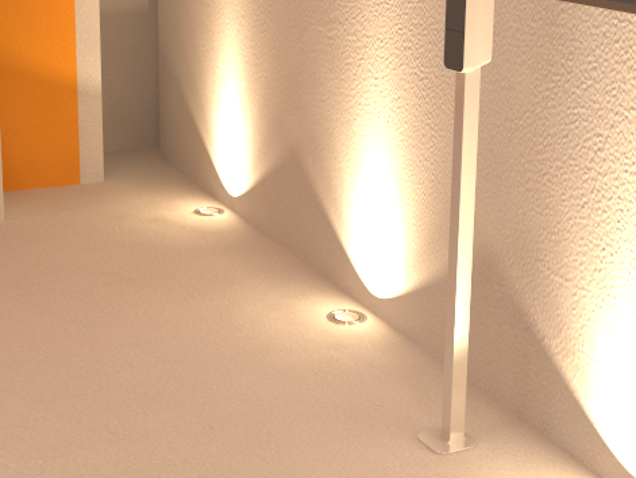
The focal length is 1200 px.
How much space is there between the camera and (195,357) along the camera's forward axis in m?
3.25

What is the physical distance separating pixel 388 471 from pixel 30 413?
2.88 ft

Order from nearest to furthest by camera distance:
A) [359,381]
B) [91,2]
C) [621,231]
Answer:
[621,231] → [359,381] → [91,2]

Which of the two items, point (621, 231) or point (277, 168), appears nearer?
point (621, 231)

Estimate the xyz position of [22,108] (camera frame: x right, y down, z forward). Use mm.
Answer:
(-1177, -516, 4686)

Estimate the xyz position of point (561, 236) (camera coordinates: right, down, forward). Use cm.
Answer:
(54, -1, 271)

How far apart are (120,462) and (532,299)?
39.8 inches

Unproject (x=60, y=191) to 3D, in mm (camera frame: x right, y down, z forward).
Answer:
(-1039, -191, 4776)

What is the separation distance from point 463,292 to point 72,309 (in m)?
1.35

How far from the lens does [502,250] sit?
9.59ft

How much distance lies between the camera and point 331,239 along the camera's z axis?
3.79m

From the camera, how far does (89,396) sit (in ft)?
9.86

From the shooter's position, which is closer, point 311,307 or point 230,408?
point 230,408

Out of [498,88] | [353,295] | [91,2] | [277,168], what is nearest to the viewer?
[498,88]

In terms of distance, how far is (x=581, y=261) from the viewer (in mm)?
2650

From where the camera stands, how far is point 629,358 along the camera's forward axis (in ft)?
8.36

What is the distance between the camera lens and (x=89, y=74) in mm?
4765

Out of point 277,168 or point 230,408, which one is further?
point 277,168

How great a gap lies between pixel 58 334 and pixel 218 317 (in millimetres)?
463

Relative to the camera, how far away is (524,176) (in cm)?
280

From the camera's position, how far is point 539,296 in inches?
111

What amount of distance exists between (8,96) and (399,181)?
1989mm

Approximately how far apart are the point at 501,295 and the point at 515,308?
6 cm
